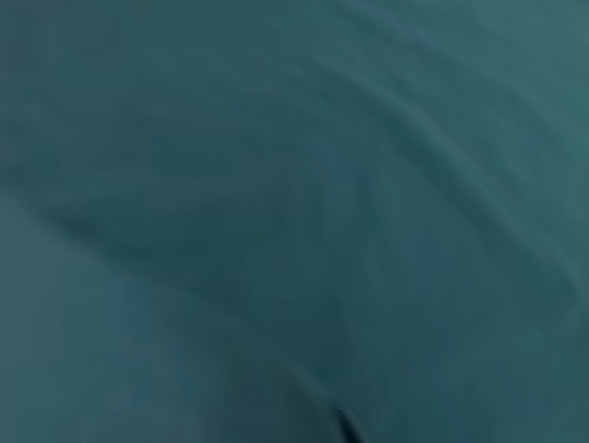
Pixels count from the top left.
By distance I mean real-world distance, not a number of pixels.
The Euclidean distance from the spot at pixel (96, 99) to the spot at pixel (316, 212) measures 9 centimeters.
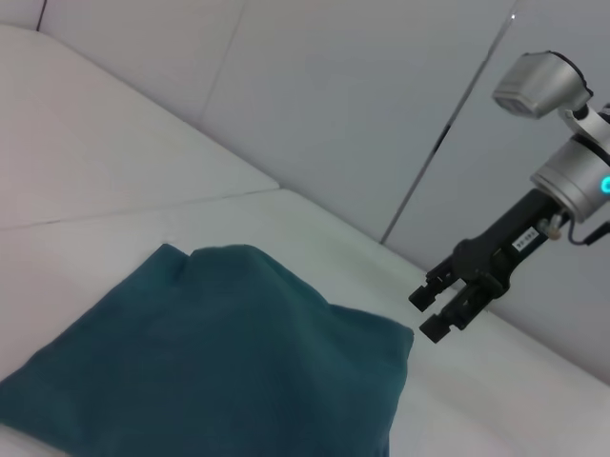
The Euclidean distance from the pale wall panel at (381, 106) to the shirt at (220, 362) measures 53 centimeters.
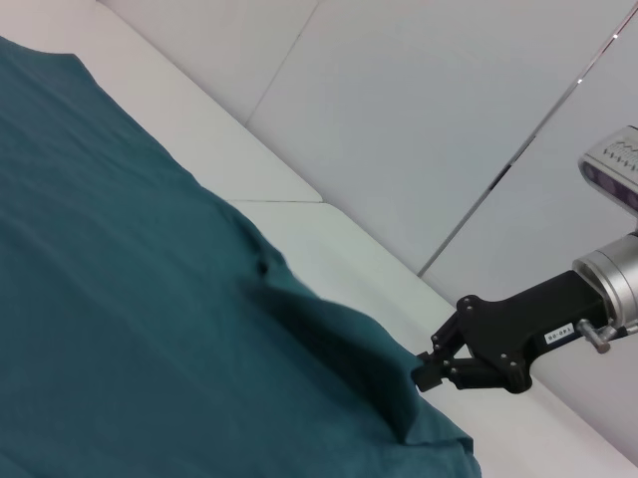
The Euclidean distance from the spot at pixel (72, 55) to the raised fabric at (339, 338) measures 51 centimeters.
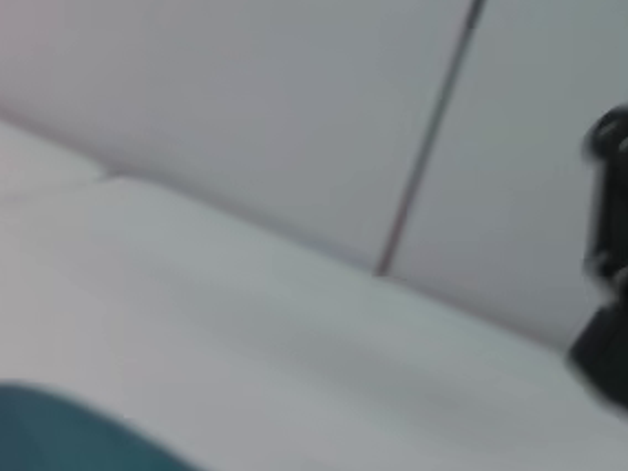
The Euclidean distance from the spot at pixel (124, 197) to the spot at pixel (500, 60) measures 24 centimeters.
